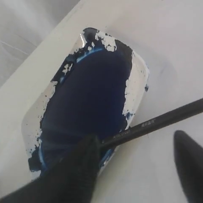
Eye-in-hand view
Input: Which direction and how far sideways to align the fingertips with the thin black-handled paintbrush at pixel (165,119)?
A) left 2.7 centimetres
B) right 2.7 centimetres
Output: B) right 2.7 centimetres
Input: how much further forward from fingertips to the thin black-handled paintbrush at pixel (165,119)
A) 8.4 centimetres
B) 5.3 centimetres
Output: B) 5.3 centimetres
